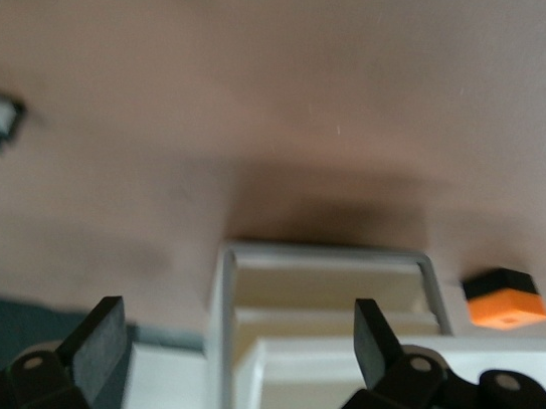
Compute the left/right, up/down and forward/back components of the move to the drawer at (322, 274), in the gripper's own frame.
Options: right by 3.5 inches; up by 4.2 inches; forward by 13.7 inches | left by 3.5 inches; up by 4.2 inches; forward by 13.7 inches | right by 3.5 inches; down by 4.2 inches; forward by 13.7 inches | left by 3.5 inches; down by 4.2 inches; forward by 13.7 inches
right by 3.5 inches; down by 4.2 inches; forward by 13.7 inches
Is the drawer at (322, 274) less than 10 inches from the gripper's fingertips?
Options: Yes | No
No
